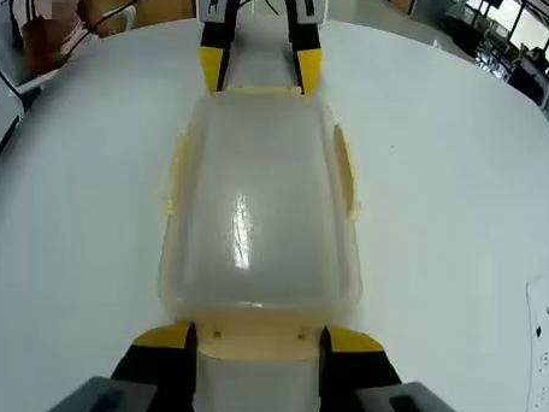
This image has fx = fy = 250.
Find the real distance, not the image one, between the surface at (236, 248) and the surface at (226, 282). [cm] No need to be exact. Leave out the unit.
2
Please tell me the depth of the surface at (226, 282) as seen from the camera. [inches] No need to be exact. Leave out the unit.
5
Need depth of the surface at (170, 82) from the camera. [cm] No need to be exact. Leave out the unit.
22
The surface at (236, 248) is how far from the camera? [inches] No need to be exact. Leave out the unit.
5
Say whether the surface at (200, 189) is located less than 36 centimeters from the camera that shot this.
Yep.
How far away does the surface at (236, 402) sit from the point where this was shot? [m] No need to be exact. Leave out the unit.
0.10
